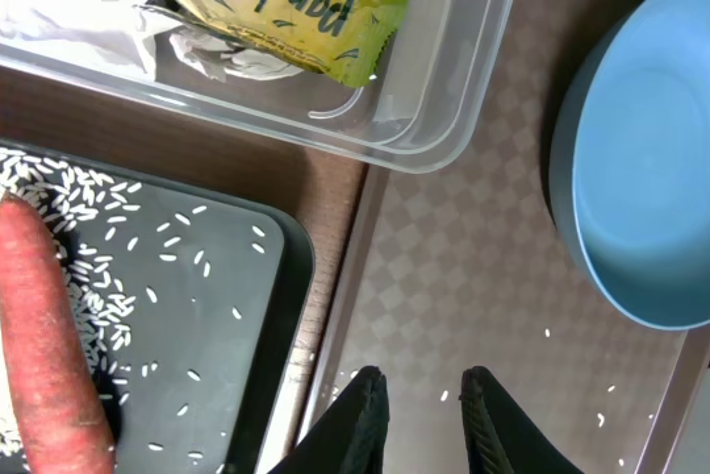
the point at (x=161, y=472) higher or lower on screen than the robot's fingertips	lower
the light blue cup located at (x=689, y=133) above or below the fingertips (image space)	above
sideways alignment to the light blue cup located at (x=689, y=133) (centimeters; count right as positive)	+18.6
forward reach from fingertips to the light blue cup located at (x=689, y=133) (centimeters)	22.3
